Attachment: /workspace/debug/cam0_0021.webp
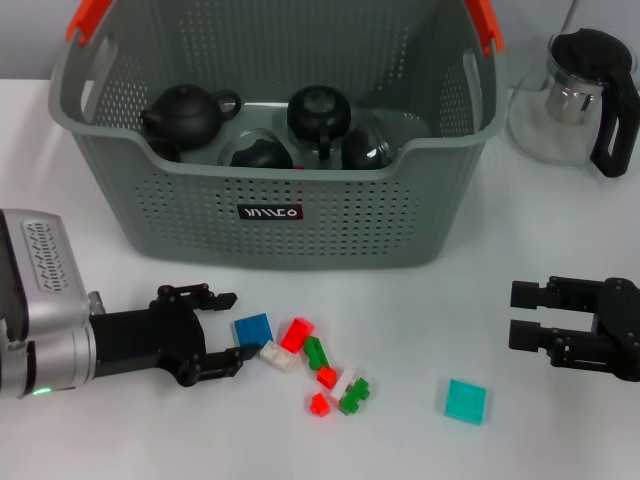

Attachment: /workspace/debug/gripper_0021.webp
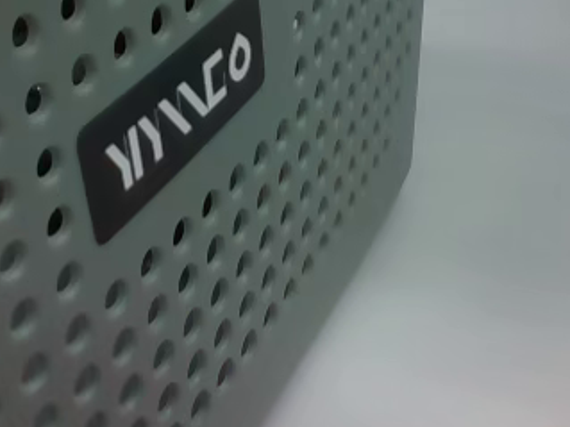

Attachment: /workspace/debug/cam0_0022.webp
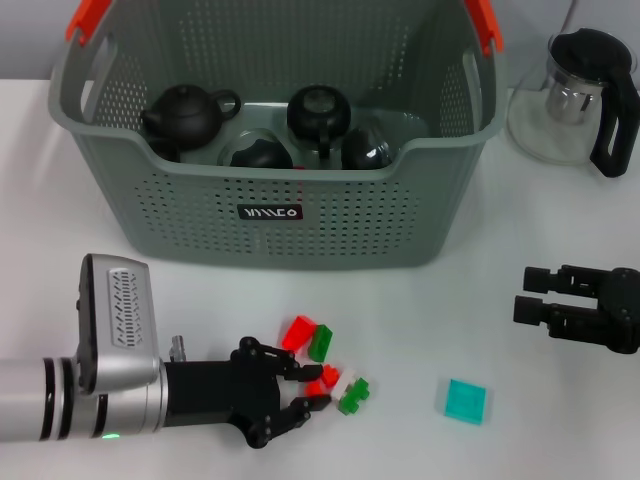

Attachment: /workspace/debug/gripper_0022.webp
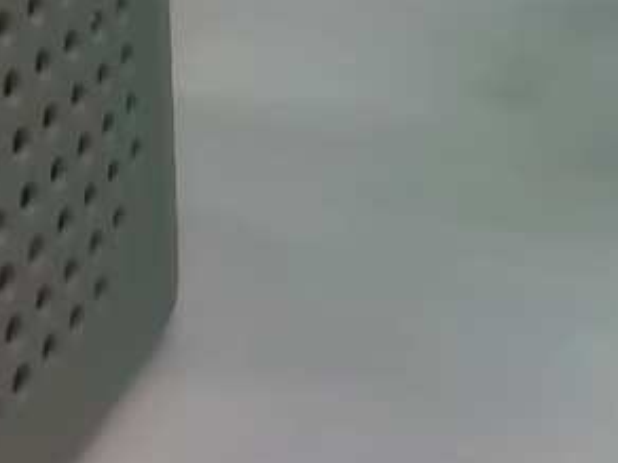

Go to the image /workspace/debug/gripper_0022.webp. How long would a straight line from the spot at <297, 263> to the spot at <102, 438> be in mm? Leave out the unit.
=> 79
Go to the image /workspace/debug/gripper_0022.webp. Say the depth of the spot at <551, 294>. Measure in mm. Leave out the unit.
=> 320
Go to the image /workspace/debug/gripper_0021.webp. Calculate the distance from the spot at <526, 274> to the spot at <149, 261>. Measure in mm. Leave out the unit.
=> 158
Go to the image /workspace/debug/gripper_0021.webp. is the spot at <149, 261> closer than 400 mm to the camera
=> Yes
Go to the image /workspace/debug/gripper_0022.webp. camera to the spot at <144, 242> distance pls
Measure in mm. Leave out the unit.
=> 272
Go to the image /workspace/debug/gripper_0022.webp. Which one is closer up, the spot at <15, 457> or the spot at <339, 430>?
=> spot at <15, 457>
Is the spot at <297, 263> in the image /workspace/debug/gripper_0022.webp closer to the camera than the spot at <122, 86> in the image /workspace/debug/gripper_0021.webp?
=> No
